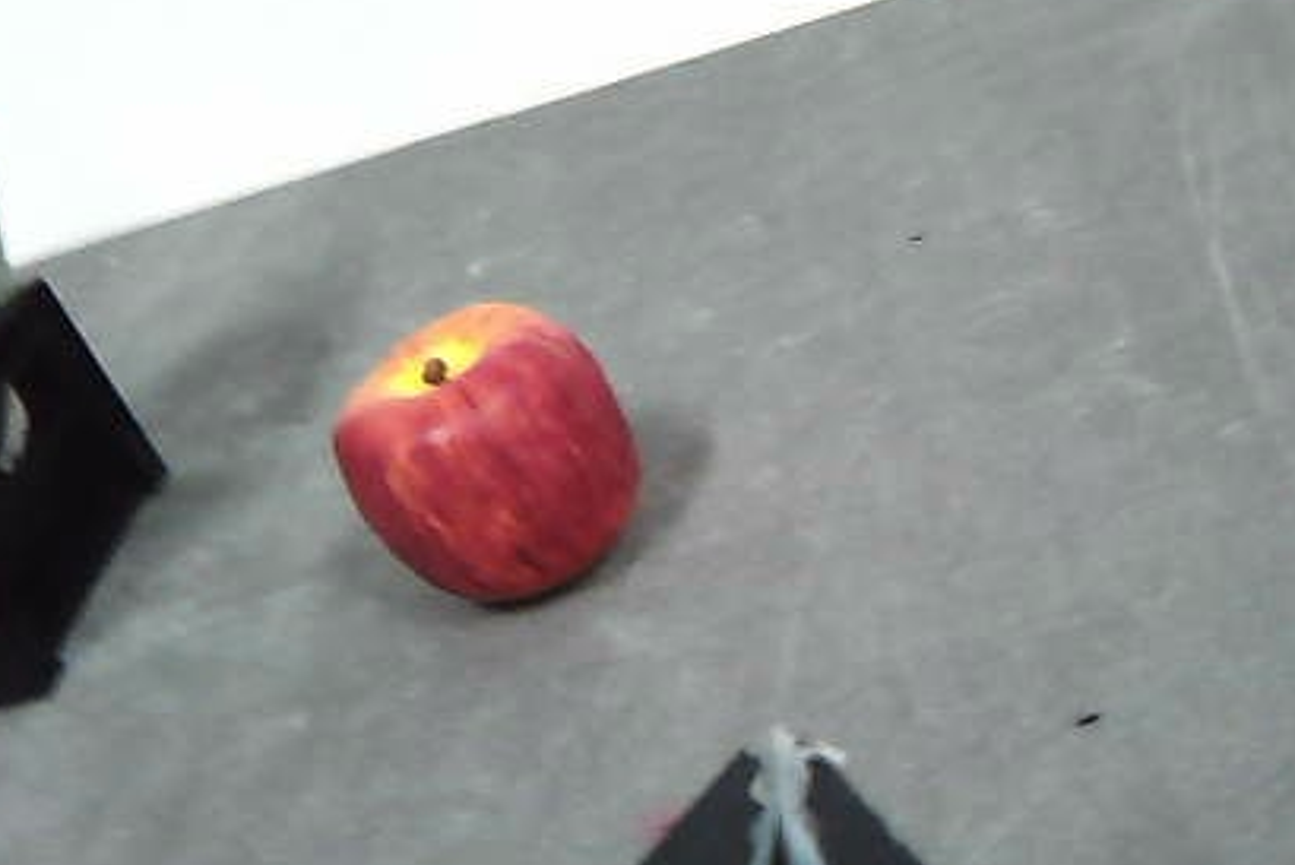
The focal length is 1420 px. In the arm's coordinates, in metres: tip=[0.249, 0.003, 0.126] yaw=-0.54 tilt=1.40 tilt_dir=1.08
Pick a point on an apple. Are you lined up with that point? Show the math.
Apple: pixel (486, 448)
Going straight down, the gripper lands: below the image
Offset right in the image ≈ -0.091 m
Offset up in the image ≈ 0.197 m
Image right, in the arm's axes = (cos(yaw), sin(yaw)) = (cos(-0.54), sin(-0.54)) = (0.858, -0.514)
Image up, in the arm's axes = (-sin(yaw), cos(yaw)) = (0.514, 0.858)
Move = offset right * image right + offset up * image up = -0.091 * (0.858, -0.514) + 0.197 * (0.514, 0.858) = (0.023, 0.216) m
Target = tip + move = (0.249, 0.003) + (0.023, 0.216) = (0.272, 0.219) m
Distance to move = sqrt(0.023^2 + 0.216^2) = 0.217 m
Lined up (within 0.02 m)? 0.217 >= 0.02, so no
